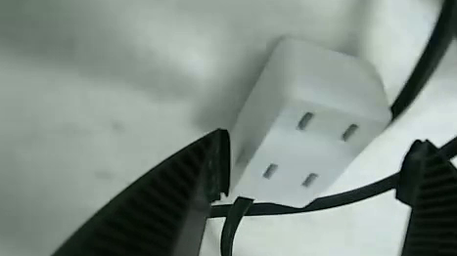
Is the plug at pixel (316, 106)'s width under 21 millimetres? no
